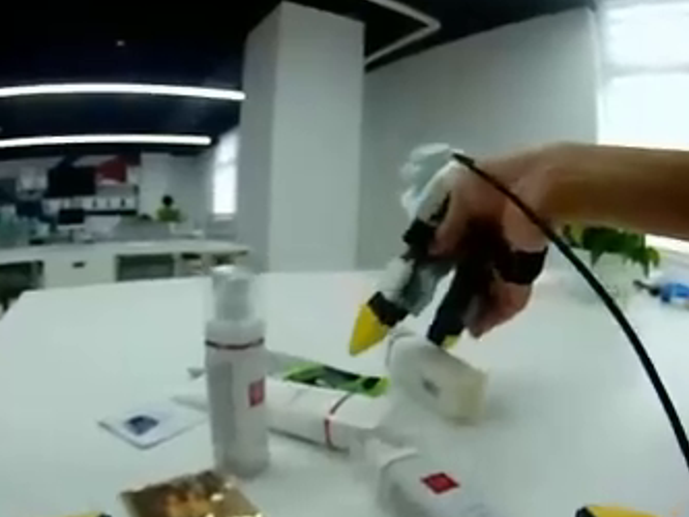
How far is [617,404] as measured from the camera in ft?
1.152

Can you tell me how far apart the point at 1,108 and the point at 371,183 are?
4.576 m

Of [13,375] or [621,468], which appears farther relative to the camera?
[13,375]

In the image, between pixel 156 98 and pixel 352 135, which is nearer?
pixel 352 135

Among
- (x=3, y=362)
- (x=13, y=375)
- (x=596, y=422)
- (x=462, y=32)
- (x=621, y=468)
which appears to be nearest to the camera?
(x=621, y=468)

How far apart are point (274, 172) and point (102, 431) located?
9.010 ft

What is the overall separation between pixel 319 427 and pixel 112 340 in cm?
36.3

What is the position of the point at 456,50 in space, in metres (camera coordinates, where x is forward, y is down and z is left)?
(3.226, -1.724, -0.903)

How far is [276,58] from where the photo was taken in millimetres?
2873

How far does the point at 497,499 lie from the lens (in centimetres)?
21.4

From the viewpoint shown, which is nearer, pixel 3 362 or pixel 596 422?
pixel 596 422

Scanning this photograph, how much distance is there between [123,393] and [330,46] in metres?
3.201

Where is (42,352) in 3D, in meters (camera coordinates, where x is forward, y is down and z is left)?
(0.422, 0.100, 0.360)

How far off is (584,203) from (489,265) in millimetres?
99

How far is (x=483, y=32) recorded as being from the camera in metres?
2.976

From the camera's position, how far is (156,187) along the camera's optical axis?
520.3cm

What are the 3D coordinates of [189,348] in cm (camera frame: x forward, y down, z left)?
(48.5, 10.3, 18.3)

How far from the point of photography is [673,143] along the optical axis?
188.3 cm

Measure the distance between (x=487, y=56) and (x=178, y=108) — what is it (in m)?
3.880

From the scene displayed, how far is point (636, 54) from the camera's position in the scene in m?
2.005

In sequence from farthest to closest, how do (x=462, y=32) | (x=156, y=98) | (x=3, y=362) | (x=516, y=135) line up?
1. (x=156, y=98)
2. (x=462, y=32)
3. (x=516, y=135)
4. (x=3, y=362)

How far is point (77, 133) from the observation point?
4728mm

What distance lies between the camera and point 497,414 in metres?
0.333
